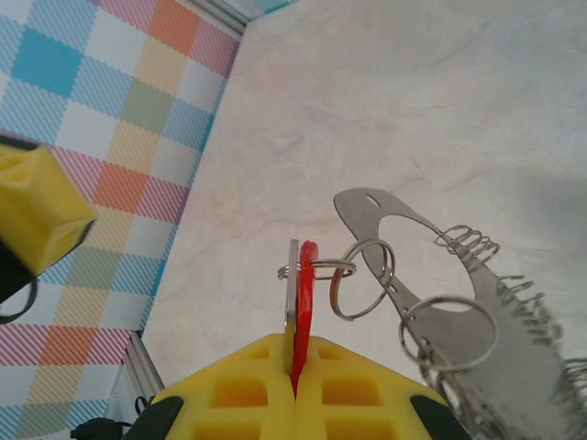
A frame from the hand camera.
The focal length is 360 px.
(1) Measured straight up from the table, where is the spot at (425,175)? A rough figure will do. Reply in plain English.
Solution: It's 0 cm up.
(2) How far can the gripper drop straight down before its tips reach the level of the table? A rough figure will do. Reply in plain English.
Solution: The tips are 22 cm up.
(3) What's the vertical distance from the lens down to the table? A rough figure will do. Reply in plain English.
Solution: The camera is at 29 cm.
